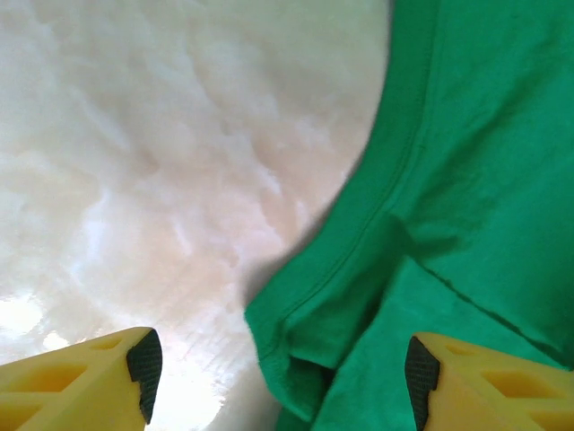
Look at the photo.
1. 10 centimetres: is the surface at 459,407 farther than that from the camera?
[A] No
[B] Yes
[A]
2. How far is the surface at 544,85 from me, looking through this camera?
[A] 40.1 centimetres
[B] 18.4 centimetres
[B]
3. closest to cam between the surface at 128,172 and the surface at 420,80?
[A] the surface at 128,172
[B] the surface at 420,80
[A]
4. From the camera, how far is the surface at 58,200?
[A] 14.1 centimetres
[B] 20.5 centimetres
[A]
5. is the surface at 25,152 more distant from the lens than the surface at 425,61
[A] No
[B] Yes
[A]
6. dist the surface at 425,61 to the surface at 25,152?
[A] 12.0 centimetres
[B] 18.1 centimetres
[B]
